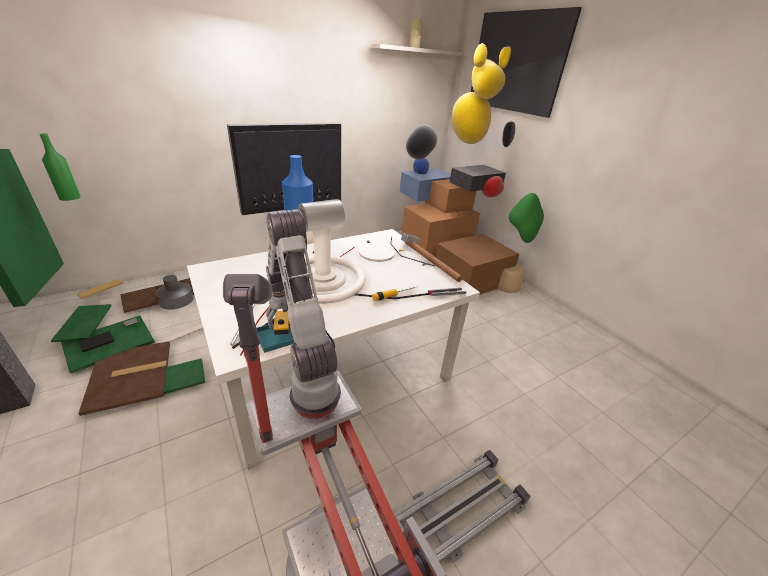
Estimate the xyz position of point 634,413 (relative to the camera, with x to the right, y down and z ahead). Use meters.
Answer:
(1.638, 0.821, 2.341)

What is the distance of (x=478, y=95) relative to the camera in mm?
2984

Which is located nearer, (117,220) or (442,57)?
(117,220)

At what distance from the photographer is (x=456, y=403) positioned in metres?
2.309

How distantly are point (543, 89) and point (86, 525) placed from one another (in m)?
4.087

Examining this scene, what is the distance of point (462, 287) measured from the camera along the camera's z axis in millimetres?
2098

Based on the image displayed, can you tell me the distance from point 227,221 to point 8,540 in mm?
2536

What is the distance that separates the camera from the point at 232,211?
3.376 metres

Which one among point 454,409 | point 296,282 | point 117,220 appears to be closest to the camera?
point 296,282

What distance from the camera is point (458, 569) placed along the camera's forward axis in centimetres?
155.4

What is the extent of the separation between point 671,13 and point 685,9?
7.3 cm

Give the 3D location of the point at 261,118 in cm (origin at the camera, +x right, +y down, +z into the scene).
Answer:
(-106.4, -147.2, 310.9)

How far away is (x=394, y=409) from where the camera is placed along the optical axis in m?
2.236

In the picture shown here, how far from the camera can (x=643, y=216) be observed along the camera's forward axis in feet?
8.617

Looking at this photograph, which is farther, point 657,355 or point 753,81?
point 657,355

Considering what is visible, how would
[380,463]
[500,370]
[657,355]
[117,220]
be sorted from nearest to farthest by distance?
[380,463], [500,370], [657,355], [117,220]

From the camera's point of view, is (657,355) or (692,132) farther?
(657,355)

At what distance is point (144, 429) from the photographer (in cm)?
200.5

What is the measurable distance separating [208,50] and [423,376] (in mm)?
2894

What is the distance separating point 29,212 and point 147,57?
1320 millimetres

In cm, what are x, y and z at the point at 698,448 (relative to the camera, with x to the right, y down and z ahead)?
(189.0, 96.4, 215.0)

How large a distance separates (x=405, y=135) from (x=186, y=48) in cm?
212.0

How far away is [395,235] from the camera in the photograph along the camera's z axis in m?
2.646
